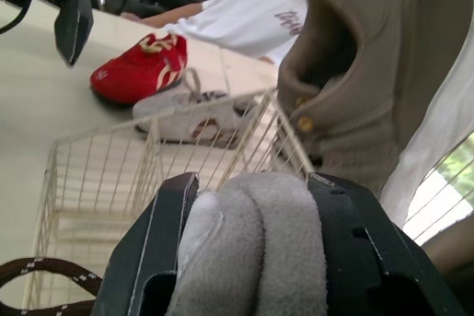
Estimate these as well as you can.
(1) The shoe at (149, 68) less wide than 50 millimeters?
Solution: No.
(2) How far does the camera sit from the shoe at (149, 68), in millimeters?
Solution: Maybe 470 millimeters.
